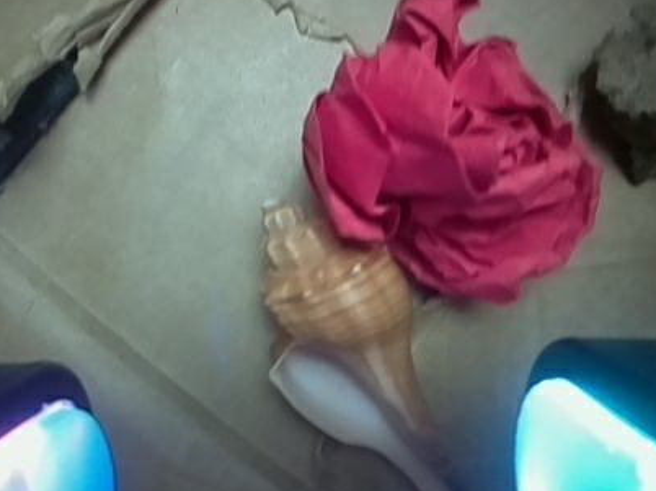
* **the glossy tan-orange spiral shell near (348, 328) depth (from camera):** 4 inches.
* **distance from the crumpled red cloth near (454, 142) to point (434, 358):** 3 inches.
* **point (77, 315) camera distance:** 5 inches.
